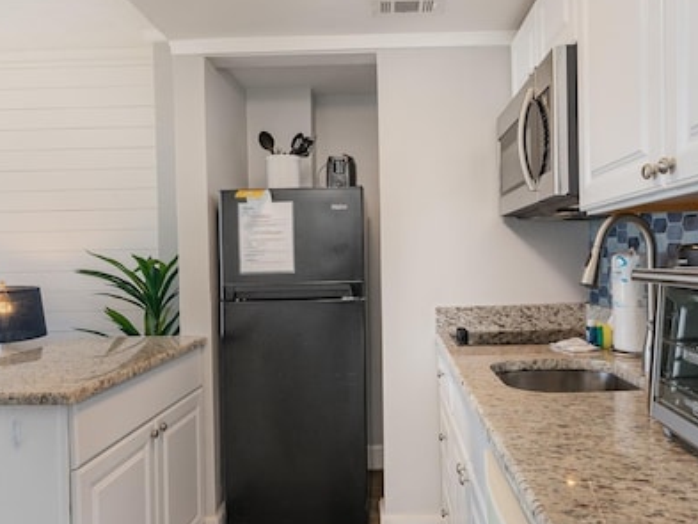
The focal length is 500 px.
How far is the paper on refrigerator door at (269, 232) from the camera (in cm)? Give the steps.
Opposite edges: (266, 190), (266, 274)
Actual span ≈ 37.5 cm
Span in pixels = 274 - 190 = 84 px
Depth = focal length * actual span / span in pixels = 500 * 37.5 / 84 = 223.2 cm
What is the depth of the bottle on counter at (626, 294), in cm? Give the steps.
Opposite edges: (629, 248), (629, 353)
Actual span ≈ 35.7 cm
Span in pixels = 353 - 248 = 105 px
Depth = focal length * actual span / span in pixels = 500 * 35.7 / 105 = 170.0 cm
